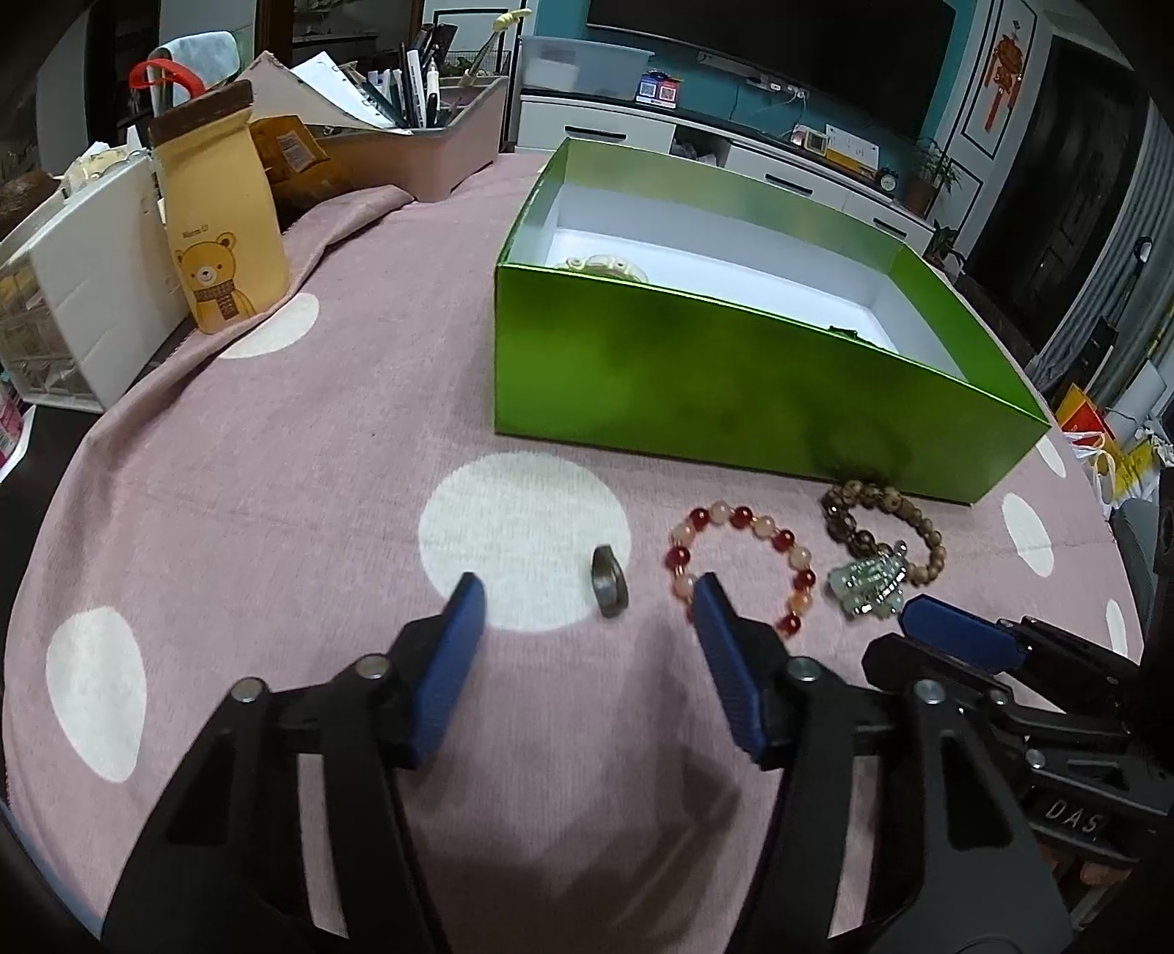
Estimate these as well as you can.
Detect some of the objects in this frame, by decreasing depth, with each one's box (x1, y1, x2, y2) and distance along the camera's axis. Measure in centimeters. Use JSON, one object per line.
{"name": "white tv cabinet", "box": [517, 93, 933, 255], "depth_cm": 133.5}
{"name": "brown wooden bead bracelet", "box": [822, 480, 947, 586], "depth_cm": 17.1}
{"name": "red beaded bracelet", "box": [665, 500, 817, 638], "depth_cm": 15.9}
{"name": "metal ring", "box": [591, 545, 629, 619], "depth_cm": 13.5}
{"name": "green box", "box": [495, 139, 1049, 503], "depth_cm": 12.3}

